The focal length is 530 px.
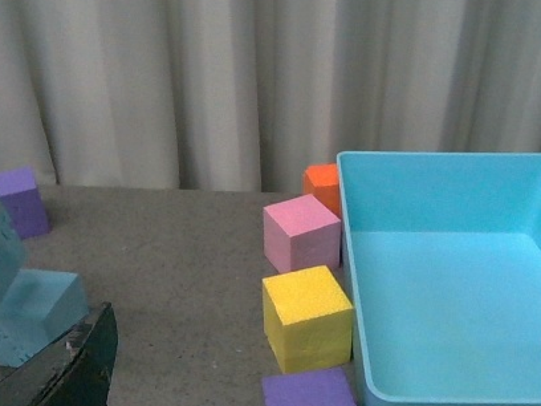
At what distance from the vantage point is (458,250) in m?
0.583

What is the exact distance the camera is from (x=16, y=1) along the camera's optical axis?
0.615m

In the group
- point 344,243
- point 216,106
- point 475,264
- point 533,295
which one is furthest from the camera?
point 216,106

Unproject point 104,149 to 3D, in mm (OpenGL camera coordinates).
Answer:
(-219, 71, -700)

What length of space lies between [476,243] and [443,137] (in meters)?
0.146

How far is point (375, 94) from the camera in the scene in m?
0.698

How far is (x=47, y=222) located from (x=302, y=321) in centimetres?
36.4

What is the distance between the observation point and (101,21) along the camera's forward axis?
0.593 m

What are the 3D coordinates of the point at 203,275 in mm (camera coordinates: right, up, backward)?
(-70, -76, -555)

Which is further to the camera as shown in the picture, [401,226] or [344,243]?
[401,226]

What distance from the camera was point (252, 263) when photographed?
56.9 cm

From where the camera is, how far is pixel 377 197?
59.5cm

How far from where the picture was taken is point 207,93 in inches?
25.82

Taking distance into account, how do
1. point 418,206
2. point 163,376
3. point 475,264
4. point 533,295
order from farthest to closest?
point 418,206 > point 475,264 > point 533,295 > point 163,376

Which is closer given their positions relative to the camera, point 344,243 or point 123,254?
point 344,243

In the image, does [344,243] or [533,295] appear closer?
[344,243]

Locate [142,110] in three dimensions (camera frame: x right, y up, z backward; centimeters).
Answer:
(-15.9, 11.5, -66.1)

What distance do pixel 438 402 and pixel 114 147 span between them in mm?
529

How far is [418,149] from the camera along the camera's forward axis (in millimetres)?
686

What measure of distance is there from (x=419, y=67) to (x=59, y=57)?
441 mm

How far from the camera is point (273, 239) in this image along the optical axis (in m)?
0.542

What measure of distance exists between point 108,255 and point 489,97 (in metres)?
0.513

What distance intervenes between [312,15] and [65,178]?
400mm
